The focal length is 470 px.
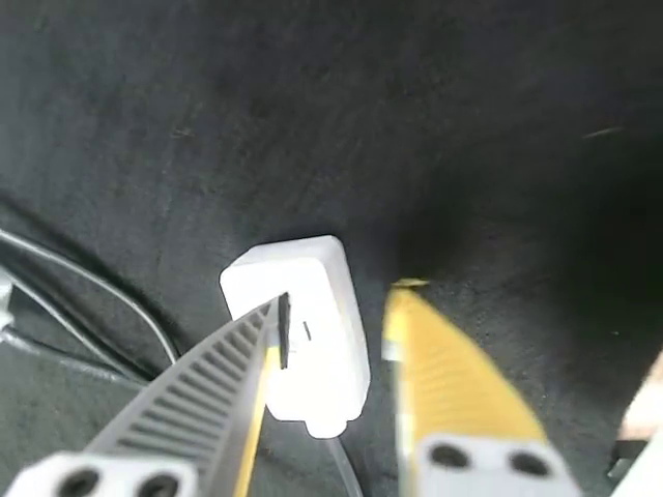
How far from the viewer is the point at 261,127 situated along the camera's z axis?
120mm

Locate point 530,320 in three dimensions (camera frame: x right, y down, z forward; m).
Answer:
(0.054, 0.020, 0.121)

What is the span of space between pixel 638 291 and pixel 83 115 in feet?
0.491

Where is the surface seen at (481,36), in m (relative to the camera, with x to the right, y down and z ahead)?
(0.034, -0.043, 0.100)

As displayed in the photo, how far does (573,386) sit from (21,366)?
18.9cm

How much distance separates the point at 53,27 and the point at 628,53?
0.446ft

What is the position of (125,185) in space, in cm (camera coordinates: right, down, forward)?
(-5.6, -1.6, 13.7)

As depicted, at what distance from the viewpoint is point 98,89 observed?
0.417 ft

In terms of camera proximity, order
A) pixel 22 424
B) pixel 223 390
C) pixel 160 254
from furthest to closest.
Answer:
pixel 22 424, pixel 160 254, pixel 223 390

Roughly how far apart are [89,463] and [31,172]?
10.3cm

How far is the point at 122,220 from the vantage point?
14.2cm

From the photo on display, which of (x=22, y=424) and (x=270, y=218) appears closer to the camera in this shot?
(x=270, y=218)

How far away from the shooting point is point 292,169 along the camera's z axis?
122 mm

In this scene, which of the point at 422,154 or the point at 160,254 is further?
the point at 160,254

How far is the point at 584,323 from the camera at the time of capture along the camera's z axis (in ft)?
0.387

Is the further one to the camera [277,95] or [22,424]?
[22,424]

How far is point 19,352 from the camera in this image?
17.7cm

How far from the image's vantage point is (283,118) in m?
0.117

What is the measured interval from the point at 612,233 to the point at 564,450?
6.6 centimetres

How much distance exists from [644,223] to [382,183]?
5.9cm

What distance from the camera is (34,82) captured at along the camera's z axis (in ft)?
0.430

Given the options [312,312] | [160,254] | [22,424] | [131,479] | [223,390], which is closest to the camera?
[131,479]

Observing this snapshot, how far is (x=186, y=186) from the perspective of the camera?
5.19 inches
